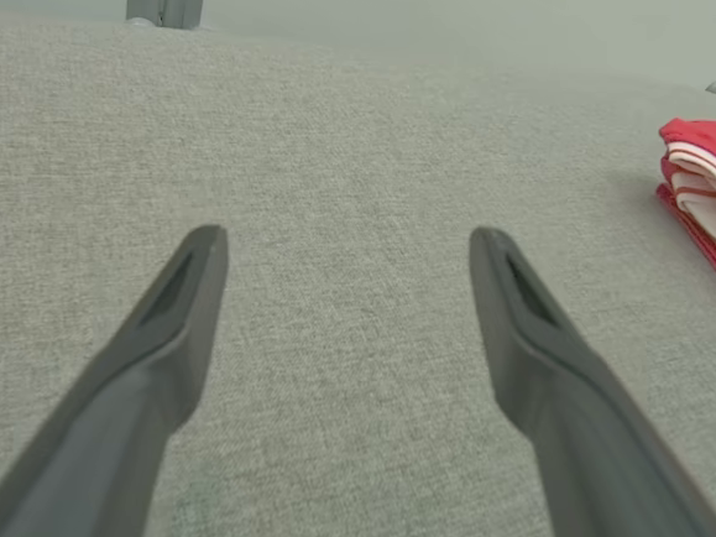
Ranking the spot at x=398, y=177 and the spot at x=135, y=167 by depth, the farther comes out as the spot at x=398, y=177.
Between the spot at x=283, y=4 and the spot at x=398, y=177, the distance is 466mm.
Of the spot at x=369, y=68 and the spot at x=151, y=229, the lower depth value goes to the spot at x=151, y=229.
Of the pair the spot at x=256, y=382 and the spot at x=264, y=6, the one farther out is the spot at x=264, y=6.
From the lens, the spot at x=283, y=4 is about 639mm away.
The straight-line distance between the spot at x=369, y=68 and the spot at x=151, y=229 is 209mm.
